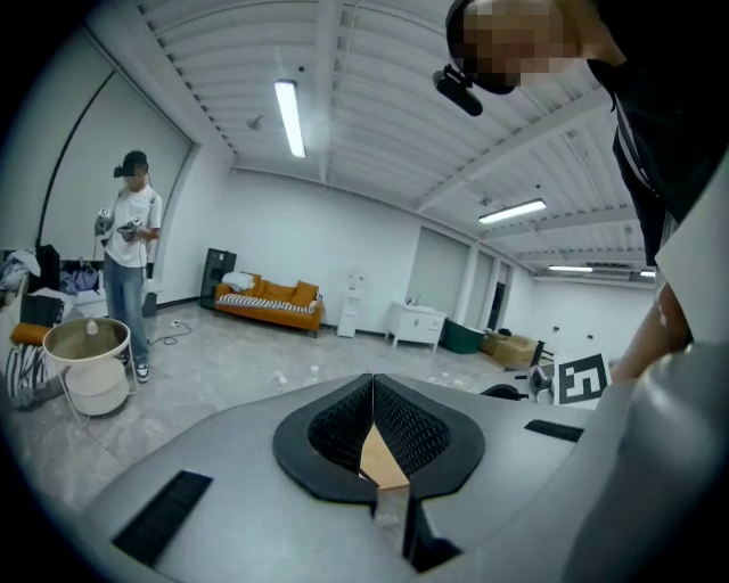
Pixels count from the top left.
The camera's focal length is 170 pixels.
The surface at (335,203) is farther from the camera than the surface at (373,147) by 4 ft.
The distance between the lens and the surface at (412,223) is 11 ft.
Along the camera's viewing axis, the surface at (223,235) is 9 ft out.
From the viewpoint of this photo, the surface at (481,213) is 9 ft away.
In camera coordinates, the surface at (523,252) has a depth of 12 ft.
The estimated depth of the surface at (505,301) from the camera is 14 ft.
